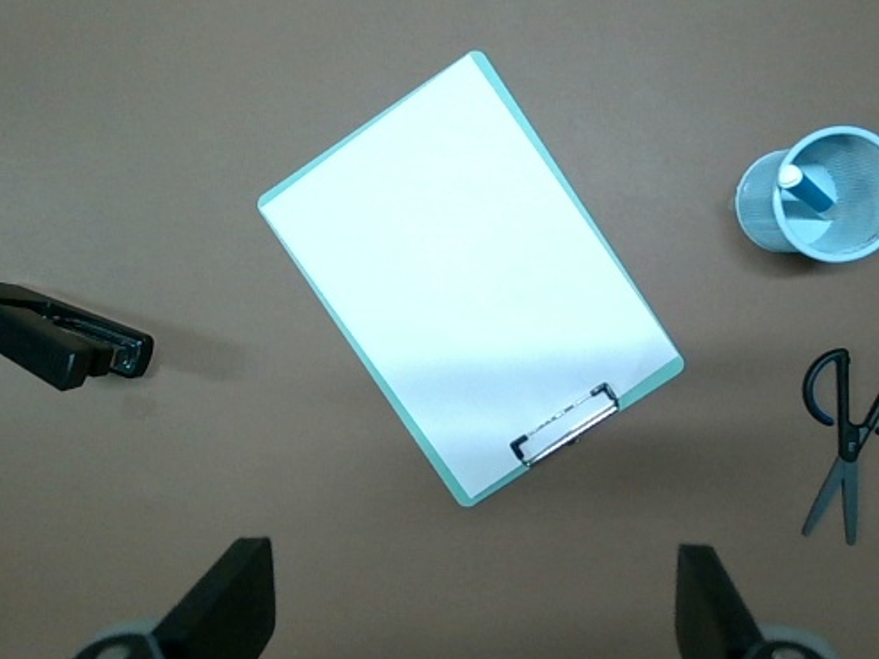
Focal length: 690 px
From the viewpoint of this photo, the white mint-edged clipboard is 0.560 m away.
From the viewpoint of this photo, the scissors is 0.557 m away.
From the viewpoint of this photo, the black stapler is 0.496 m away.
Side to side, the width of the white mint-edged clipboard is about 0.221 m.
